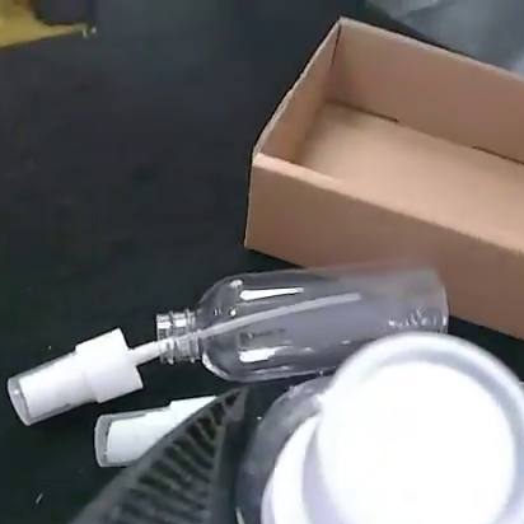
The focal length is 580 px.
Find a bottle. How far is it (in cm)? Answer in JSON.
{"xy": [272, 324], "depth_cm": 21.8}
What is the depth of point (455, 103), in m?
0.336
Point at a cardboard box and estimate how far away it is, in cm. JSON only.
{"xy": [405, 146], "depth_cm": 33.9}
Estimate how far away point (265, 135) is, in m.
0.244
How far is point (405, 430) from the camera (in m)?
0.074
